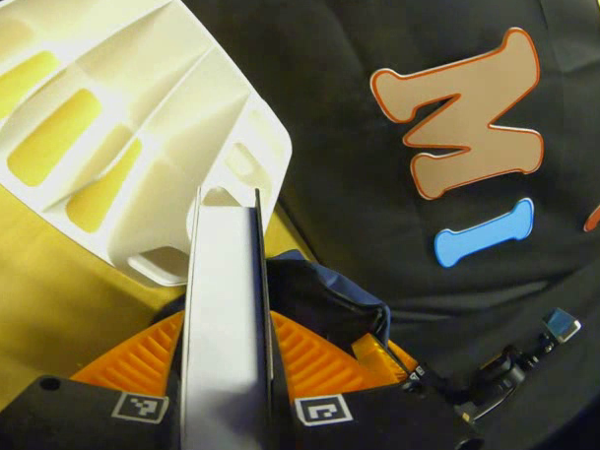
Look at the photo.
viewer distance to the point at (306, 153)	22.7 inches
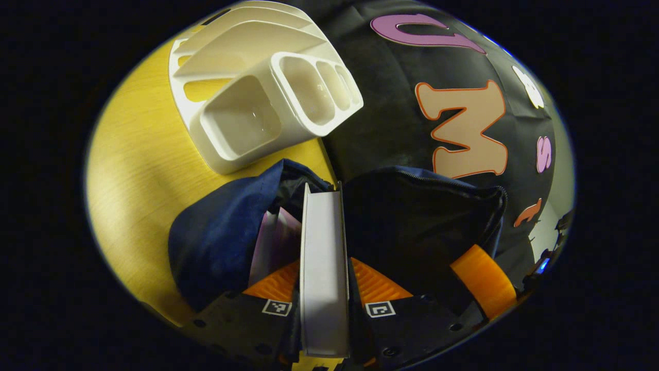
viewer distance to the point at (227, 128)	5.1 inches
